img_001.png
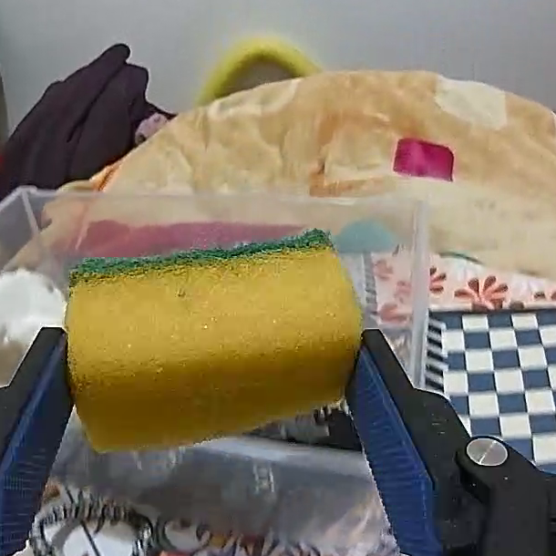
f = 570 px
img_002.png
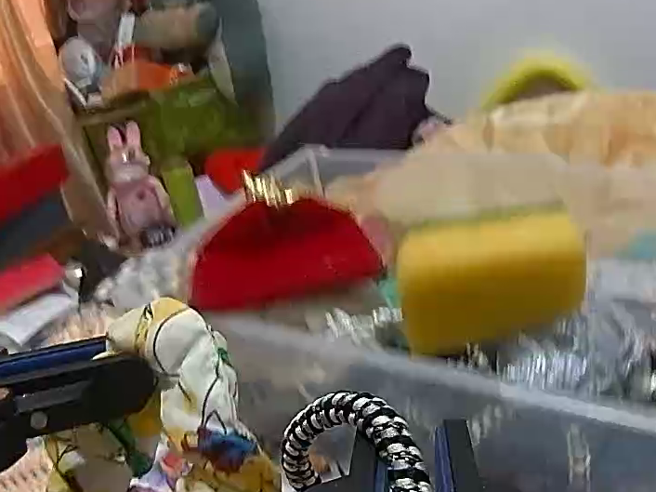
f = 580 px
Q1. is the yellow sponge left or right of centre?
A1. right

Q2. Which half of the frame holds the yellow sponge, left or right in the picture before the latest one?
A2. left

